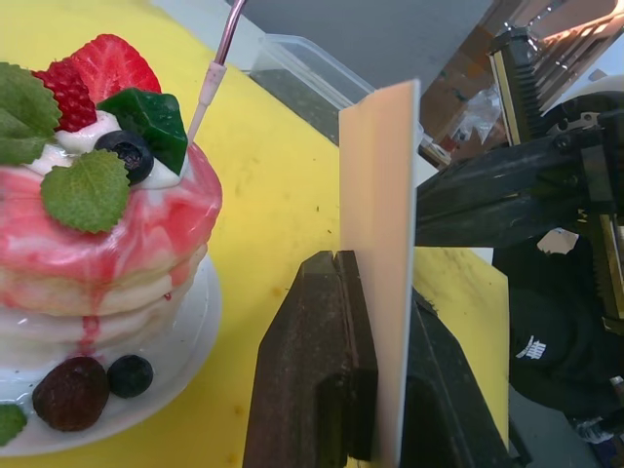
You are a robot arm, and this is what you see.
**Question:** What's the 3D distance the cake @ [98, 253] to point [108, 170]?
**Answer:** 19 mm

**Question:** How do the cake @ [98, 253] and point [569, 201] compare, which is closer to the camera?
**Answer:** The cake @ [98, 253]

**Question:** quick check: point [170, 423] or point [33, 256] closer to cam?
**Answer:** Point [33, 256]

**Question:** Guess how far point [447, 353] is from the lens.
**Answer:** 63 mm

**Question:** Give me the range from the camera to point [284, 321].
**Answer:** 68 mm

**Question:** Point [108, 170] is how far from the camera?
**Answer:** 83 mm

